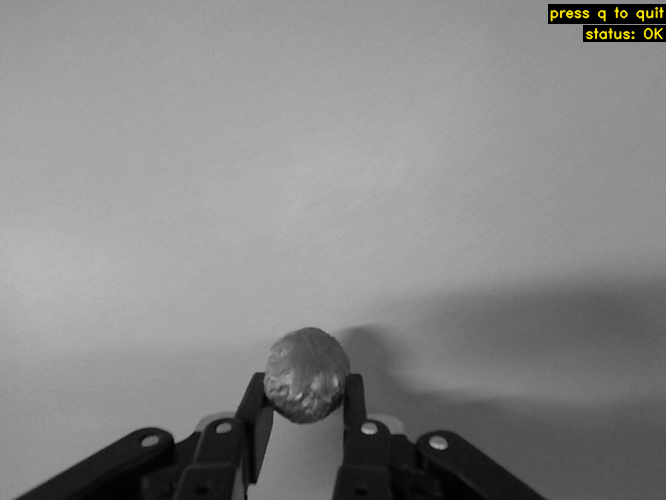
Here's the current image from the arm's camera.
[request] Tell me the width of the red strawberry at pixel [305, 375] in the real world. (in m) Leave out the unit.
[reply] 0.028
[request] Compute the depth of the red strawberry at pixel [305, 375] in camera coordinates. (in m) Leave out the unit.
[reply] 0.136
